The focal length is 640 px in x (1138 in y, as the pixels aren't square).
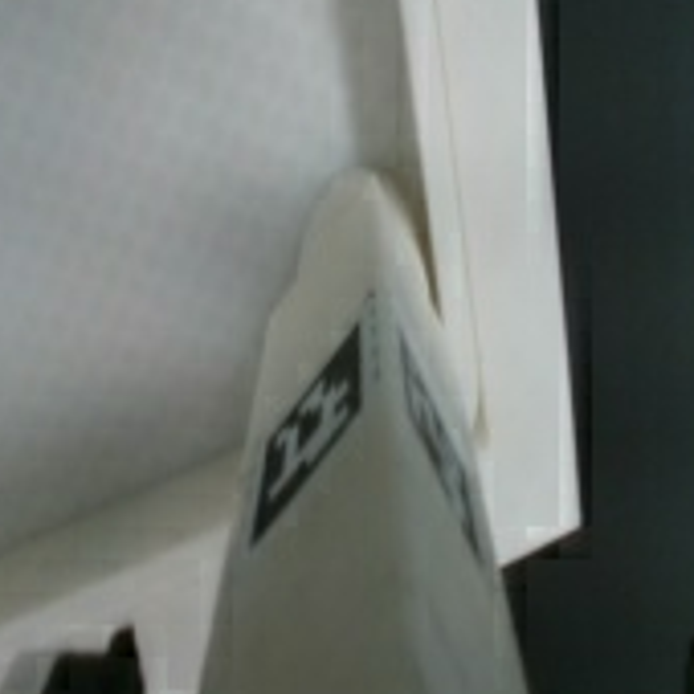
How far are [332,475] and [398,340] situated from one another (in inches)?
0.83

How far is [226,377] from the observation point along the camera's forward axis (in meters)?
0.184

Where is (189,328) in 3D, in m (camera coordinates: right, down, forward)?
(-0.044, -0.003, 0.181)

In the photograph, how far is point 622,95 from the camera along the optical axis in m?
0.170

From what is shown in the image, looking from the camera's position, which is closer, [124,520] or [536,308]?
[536,308]

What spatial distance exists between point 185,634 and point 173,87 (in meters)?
0.080

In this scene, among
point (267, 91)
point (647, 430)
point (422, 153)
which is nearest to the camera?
point (422, 153)

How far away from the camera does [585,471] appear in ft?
0.635

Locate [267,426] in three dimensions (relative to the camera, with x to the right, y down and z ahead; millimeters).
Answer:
(-14, 8, 113)

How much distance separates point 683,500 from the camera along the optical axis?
19.6 centimetres

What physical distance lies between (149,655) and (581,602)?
0.131 metres

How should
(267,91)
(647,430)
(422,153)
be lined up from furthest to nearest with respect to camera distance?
(647,430), (267,91), (422,153)

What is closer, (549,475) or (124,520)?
(549,475)

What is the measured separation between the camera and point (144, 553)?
0.558ft

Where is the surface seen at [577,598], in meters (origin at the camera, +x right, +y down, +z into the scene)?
(0.073, 0.045, 0.203)

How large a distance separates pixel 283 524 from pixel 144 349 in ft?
0.361

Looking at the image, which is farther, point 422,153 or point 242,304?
point 242,304

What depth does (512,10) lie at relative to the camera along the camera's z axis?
0.138 m

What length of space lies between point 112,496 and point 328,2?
3.99 inches

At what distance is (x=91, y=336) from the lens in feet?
0.596

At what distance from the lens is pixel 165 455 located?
189 millimetres

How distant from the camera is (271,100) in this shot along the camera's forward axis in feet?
0.553

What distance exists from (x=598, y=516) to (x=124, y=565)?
13.8cm
